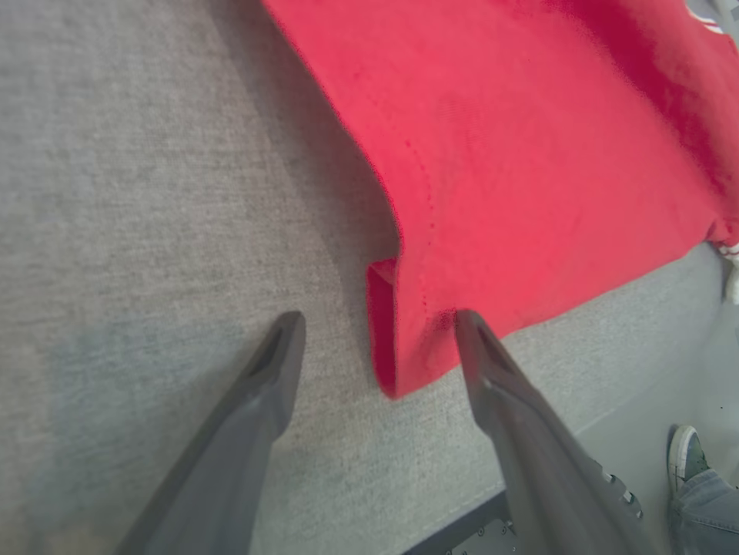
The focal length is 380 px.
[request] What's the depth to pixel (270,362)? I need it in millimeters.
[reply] 88 mm
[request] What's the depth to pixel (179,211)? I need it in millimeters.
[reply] 96 mm
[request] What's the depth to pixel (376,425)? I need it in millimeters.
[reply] 118 mm
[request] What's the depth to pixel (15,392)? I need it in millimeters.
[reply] 77 mm
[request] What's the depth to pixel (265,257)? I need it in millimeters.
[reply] 105 mm
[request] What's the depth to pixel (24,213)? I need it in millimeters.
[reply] 81 mm
